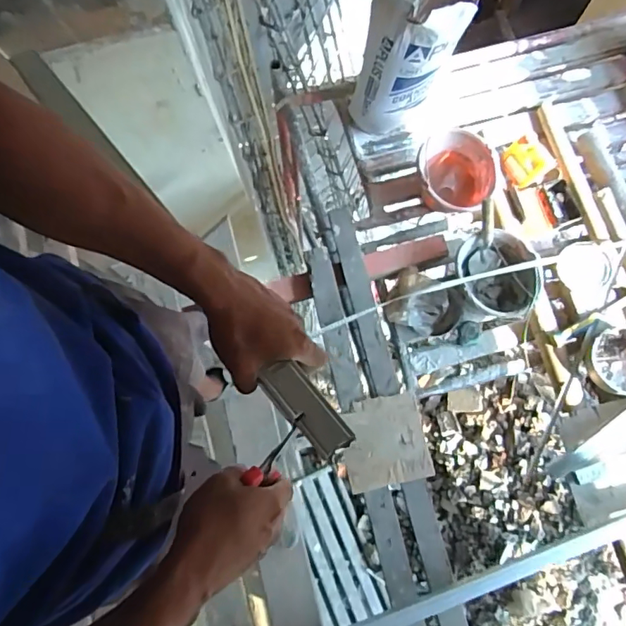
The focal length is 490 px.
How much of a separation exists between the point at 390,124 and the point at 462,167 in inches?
11.21

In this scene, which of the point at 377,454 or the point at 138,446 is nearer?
the point at 138,446

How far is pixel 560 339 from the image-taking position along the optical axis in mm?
1381

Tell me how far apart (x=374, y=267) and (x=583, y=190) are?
0.712 m

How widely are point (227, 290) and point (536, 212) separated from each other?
1387mm

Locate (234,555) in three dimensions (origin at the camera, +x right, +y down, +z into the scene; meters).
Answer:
(-0.060, 0.185, 0.372)

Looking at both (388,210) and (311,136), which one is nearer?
(388,210)

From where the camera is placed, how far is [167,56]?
1.111m

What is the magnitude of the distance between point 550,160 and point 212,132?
38.92 inches

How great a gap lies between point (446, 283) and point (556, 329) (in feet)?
1.208

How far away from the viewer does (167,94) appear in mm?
1228

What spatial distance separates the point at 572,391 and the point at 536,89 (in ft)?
3.402

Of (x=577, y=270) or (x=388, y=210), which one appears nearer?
(x=577, y=270)

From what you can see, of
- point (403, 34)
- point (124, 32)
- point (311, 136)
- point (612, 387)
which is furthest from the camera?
point (311, 136)

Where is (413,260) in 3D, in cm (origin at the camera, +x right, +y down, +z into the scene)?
(30.5, -15.7, 147.3)

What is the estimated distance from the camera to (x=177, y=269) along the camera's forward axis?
0.392 m

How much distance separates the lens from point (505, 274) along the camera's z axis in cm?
139.7

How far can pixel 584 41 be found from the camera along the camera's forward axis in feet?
5.592

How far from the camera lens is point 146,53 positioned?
109.0cm

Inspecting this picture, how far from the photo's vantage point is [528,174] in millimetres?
1469

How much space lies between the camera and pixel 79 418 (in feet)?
1.049

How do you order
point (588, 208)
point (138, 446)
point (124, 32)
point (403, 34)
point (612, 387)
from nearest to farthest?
point (138, 446), point (124, 32), point (403, 34), point (612, 387), point (588, 208)

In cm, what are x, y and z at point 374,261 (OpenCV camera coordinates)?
(18.8, -15.8, 149.8)
